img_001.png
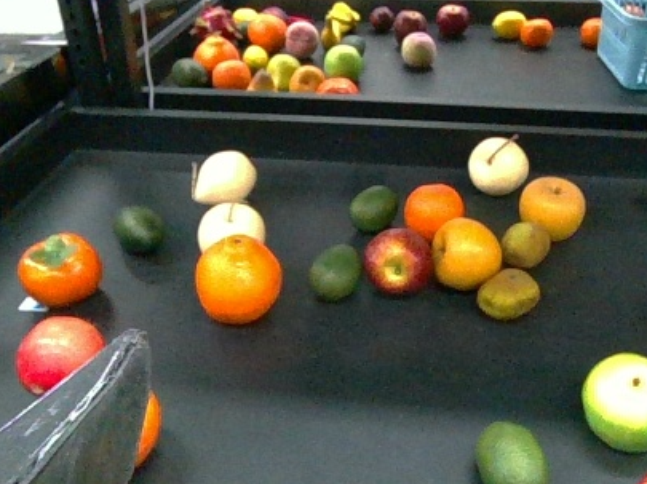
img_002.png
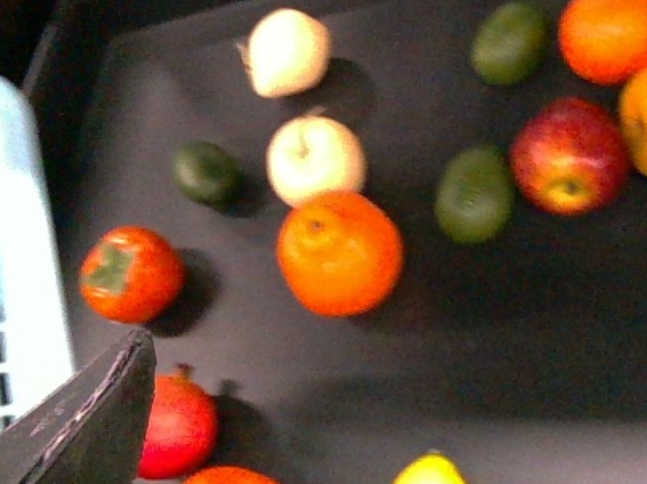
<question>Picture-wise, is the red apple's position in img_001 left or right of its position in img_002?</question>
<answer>Left.</answer>
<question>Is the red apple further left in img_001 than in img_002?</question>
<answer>Yes.</answer>
